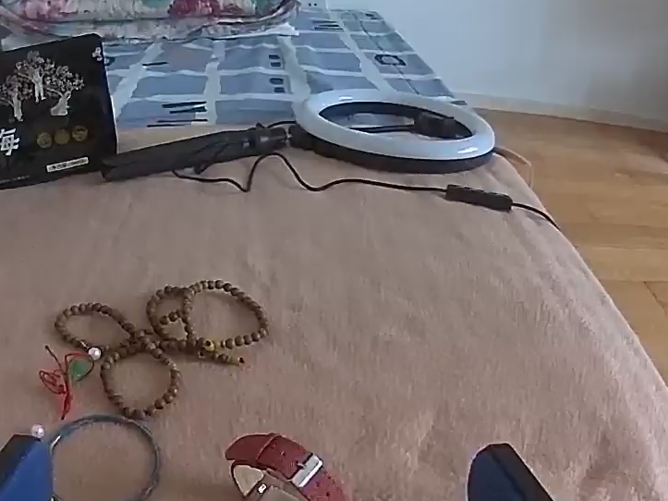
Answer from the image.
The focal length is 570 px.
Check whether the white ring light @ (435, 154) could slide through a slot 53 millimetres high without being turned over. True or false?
true
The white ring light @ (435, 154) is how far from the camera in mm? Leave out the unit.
580
